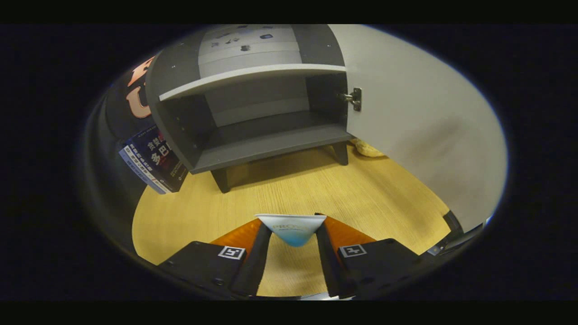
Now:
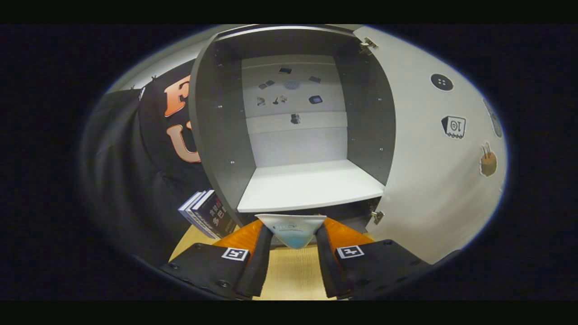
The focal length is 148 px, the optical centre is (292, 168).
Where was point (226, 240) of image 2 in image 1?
on the gripper
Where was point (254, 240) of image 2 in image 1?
on the gripper
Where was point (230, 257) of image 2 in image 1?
on the gripper
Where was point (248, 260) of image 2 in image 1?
on the gripper
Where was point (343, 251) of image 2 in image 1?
on the gripper
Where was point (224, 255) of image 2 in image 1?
on the gripper
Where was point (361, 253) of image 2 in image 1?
on the gripper
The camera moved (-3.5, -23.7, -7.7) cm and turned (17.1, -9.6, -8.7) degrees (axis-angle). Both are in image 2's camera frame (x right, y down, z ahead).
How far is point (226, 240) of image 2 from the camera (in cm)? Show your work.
In image 1: it moves with the camera, so can't triangulate
Estimated depth ≈ 9.1 cm
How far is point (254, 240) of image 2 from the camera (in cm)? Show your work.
In image 1: it moves with the camera, so can't triangulate
Estimated depth ≈ 9.7 cm
